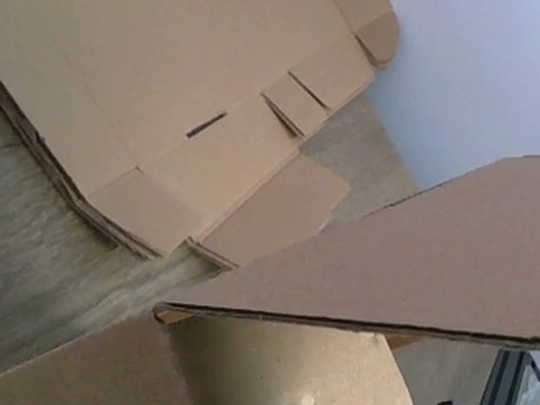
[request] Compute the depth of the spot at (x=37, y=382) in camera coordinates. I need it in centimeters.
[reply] 12.1
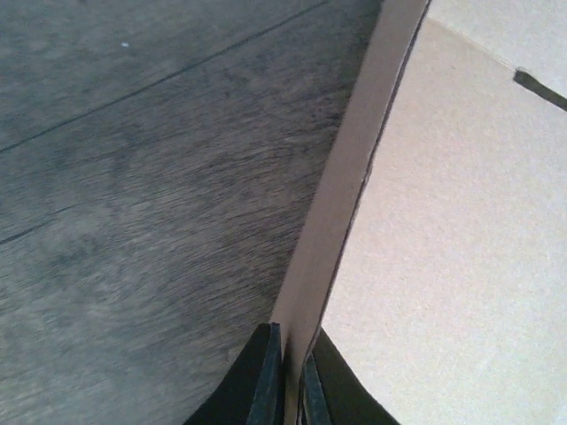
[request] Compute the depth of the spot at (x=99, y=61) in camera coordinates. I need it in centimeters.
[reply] 13.3
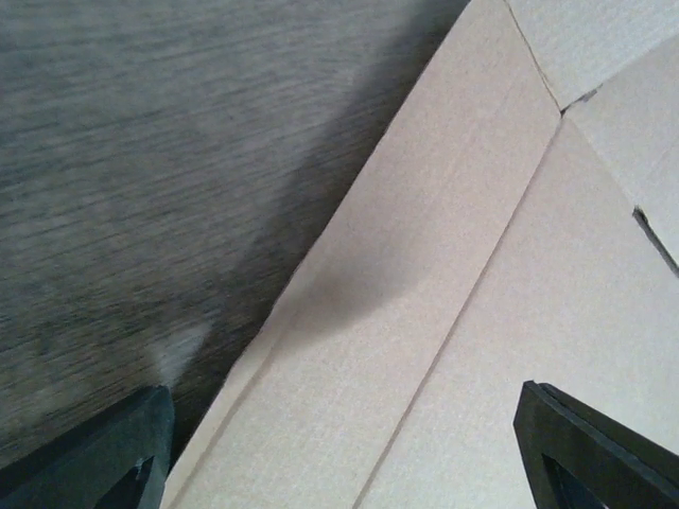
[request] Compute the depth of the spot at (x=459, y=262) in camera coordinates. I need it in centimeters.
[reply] 13.2
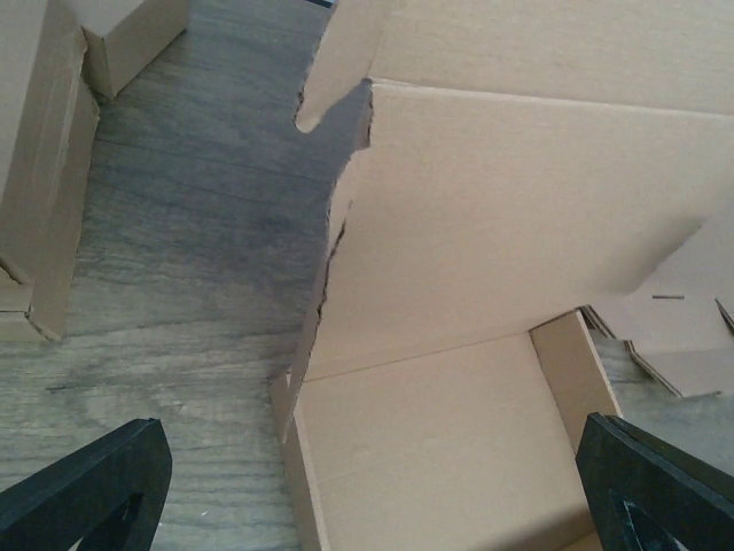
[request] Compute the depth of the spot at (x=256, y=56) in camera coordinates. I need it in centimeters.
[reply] 43.3
